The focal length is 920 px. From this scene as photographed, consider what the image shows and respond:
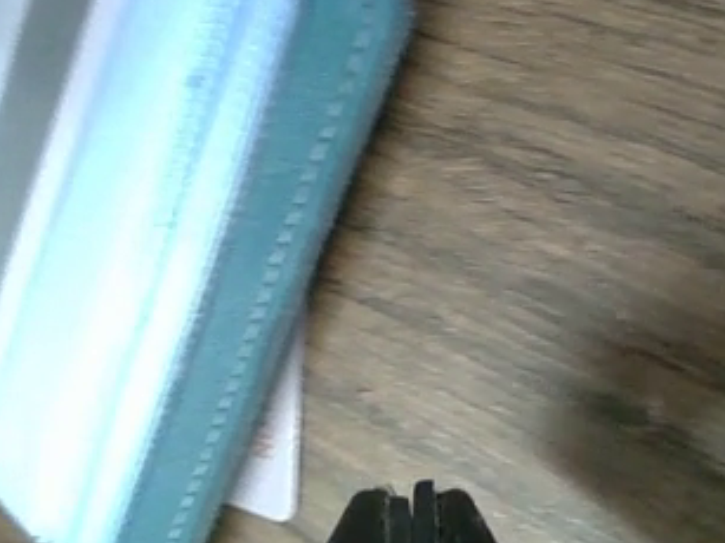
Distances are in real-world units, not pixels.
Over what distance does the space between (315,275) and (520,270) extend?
0.099 feet

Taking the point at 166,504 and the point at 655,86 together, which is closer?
the point at 655,86

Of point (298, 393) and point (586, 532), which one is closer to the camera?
point (586, 532)

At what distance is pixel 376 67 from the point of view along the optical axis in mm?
105

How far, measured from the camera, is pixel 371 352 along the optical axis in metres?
0.122

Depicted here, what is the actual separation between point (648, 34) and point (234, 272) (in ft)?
0.188

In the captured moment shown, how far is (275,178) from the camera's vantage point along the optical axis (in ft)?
0.369

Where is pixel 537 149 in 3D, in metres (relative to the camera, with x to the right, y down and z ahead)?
(0.020, -0.014, 0.105)

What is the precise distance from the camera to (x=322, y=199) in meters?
0.111

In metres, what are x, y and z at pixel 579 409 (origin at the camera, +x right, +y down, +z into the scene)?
(0.025, 0.016, 0.106)

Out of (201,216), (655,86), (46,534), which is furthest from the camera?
(46,534)

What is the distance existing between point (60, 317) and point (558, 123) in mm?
74

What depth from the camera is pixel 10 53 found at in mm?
131

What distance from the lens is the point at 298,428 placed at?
13.0 cm

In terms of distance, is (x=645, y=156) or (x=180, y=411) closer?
(x=645, y=156)

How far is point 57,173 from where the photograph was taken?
12.7 centimetres

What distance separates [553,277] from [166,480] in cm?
6.2

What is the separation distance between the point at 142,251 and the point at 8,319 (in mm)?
30

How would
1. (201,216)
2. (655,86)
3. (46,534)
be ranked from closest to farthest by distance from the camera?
(655,86), (201,216), (46,534)

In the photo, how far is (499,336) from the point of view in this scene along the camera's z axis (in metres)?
0.111

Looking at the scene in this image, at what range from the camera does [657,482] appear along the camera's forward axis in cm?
10.2

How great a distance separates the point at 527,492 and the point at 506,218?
3.3cm

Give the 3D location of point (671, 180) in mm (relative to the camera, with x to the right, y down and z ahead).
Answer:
(33, -10, 97)
